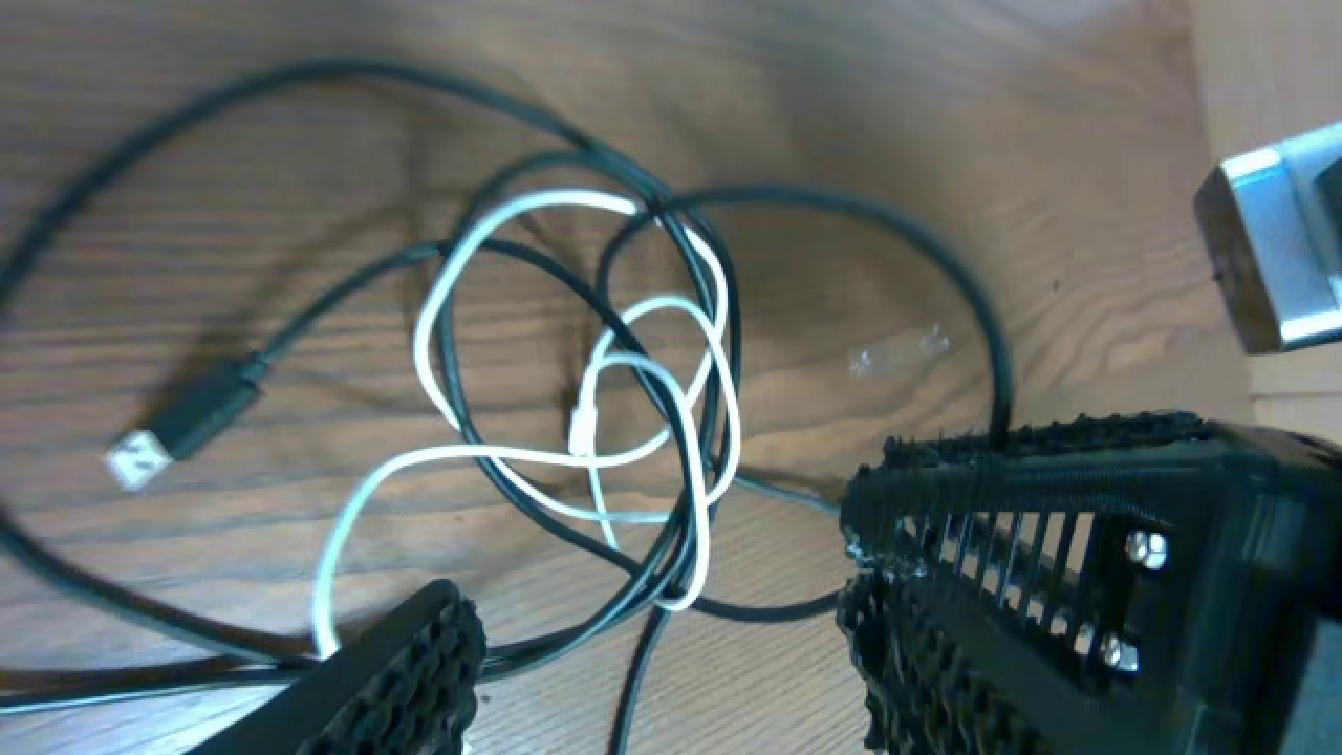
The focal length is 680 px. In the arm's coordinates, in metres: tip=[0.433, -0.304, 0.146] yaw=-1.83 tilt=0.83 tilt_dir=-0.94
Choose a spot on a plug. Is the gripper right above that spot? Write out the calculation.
Plug: at (189, 422)
Spot straight below the gripper: (404, 539)
Gap right in the image ≈ -0.061 m
Gap up in the image ≈ 0.034 m
Image right, in the arm's axes = (cos(yaw), sin(yaw)) = (cos(-1.83), sin(-1.83)) = (-0.256, -0.967)
Image up, in the arm's axes = (-sin(yaw), cos(yaw)) = (0.967, -0.256)
Move = gap right × image right + gap up × image up = -0.061 × (-0.256, -0.967) + 0.034 × (0.967, -0.256) = (0.048, 0.050) m
Goal = tip + move = (0.433, -0.304) + (0.048, 0.050) = (0.481, -0.254) m
Distance to move = √(0.048² + 0.050²) = 0.069 m
Lined up (within 0.02 m)? 0.069 ≥ 0.02, so no
